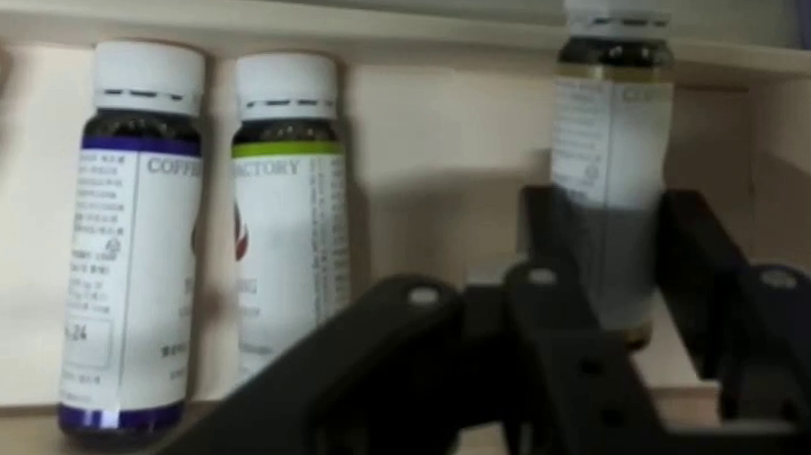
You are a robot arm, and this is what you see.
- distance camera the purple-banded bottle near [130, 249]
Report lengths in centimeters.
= 16.5
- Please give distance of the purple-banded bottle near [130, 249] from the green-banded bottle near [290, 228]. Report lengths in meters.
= 0.031
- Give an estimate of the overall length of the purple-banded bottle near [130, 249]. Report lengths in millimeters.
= 80
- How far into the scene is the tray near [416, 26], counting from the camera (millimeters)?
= 180
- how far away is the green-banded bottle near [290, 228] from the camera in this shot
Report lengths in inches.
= 6.8
